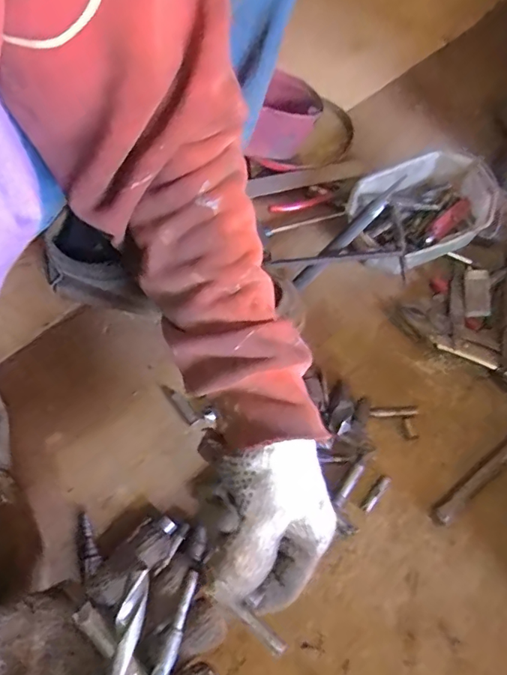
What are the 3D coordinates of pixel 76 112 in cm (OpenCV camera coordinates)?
(-9.7, -12.3, 26.5)

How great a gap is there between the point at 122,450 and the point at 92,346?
0.13 metres

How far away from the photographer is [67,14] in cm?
22.5

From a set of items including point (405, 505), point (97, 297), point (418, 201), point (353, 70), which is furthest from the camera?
point (353, 70)

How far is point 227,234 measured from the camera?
0.30m

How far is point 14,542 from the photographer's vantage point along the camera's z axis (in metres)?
0.38

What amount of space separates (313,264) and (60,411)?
1.076ft

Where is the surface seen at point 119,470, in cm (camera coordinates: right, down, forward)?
(-13.2, 13.3, 47.0)

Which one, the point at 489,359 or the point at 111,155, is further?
the point at 489,359

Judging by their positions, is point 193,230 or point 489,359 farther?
point 489,359

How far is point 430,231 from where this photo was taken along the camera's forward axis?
568 millimetres

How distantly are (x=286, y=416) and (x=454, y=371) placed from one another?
0.31m

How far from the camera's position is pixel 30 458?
45.4 centimetres

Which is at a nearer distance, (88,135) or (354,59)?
(88,135)

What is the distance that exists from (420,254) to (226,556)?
42.3 cm

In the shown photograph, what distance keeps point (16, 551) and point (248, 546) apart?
21.6cm

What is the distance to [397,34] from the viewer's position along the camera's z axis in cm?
107.4

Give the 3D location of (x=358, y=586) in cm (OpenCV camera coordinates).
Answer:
(9.4, 22.4, 41.6)

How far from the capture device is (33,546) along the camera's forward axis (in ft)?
1.25

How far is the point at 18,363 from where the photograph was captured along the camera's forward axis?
522 millimetres

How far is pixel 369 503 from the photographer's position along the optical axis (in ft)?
1.48

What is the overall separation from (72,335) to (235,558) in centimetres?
35.8

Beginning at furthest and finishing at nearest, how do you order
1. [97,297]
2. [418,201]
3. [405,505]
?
1. [418,201]
2. [97,297]
3. [405,505]
